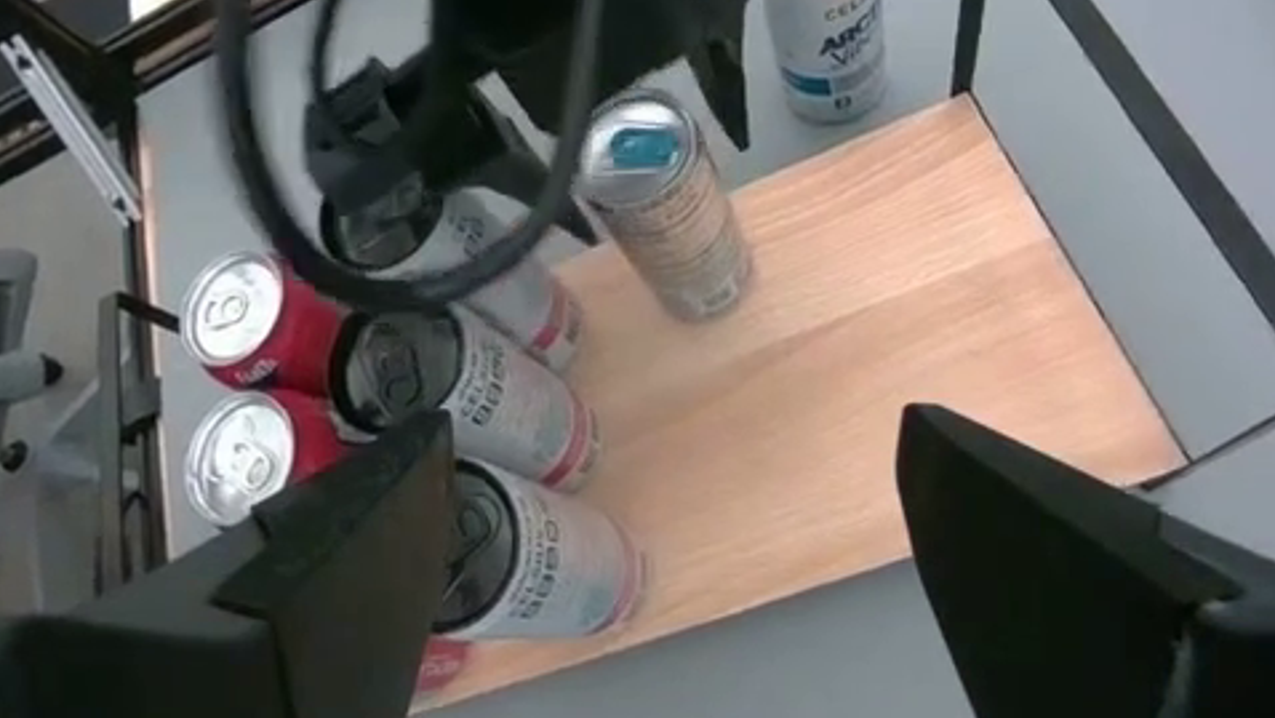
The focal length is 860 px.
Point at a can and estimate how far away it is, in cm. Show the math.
Pixel: (652, 188)
Edge pixels: (613, 242), (715, 174)
Size in pixels = √((715 - 613)² + (242 - 174)²) = 123 px
Physical size ≈ 4.9 cm
Distance = focal length · physical size / size in pixels = 860 · 4.9 / 123 = 34.3 cm
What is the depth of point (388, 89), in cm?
26.9
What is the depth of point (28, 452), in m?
1.525
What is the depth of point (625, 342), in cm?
44.5
